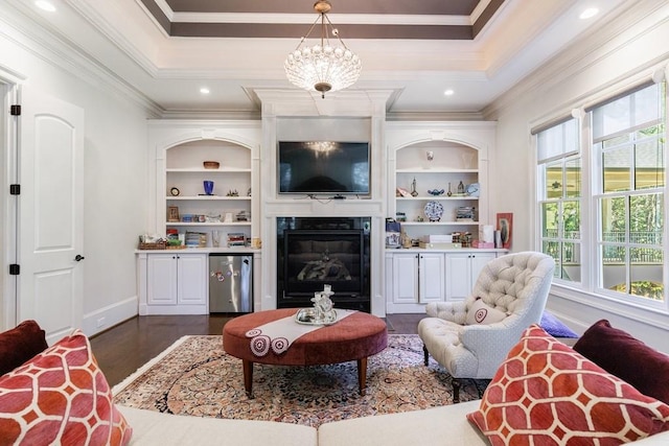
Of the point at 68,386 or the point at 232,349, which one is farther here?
the point at 232,349

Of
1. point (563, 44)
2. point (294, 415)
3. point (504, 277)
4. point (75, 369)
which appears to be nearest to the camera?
point (75, 369)

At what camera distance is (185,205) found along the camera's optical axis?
5270 mm

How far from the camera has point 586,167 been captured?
3359 millimetres

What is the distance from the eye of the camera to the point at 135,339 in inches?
145

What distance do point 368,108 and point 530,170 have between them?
2.11 meters

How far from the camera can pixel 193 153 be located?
5.31 metres

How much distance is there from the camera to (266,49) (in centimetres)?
413

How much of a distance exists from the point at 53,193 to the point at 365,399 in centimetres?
318

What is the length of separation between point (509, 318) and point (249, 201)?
3.97 metres

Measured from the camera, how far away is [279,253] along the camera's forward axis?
4.48 m

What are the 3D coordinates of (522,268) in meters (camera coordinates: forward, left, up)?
(2.60, -1.39, -0.34)

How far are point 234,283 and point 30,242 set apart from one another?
2.21 meters

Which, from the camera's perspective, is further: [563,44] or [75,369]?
[563,44]

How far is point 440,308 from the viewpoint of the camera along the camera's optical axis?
9.93ft

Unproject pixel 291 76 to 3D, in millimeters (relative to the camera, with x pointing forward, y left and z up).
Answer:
(3350, 413, 1392)

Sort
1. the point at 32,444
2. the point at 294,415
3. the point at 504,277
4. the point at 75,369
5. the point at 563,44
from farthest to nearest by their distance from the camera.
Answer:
the point at 563,44
the point at 504,277
the point at 294,415
the point at 75,369
the point at 32,444

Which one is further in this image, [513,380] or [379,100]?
[379,100]

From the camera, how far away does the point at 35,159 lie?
2973mm

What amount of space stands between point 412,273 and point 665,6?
3.39m

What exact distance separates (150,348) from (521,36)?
4.73 meters

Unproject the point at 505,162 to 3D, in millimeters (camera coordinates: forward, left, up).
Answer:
(4816, -2337, 829)

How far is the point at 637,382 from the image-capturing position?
1.05 metres
